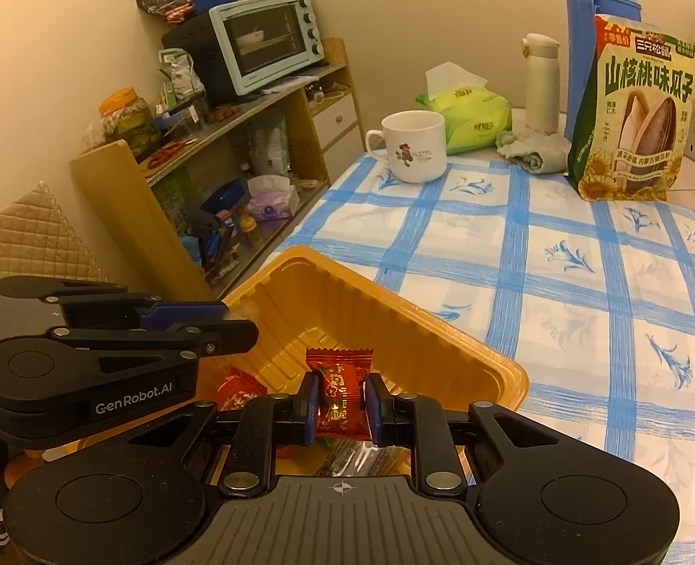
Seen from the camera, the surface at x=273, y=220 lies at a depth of 994 mm.
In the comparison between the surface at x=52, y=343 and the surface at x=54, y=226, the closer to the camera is the surface at x=52, y=343.
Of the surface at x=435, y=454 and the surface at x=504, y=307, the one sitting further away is the surface at x=504, y=307.
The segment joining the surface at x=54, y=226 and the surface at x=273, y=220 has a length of 622 mm.
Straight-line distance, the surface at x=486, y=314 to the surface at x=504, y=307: 19 mm.
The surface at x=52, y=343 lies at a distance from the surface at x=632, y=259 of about 464 mm.
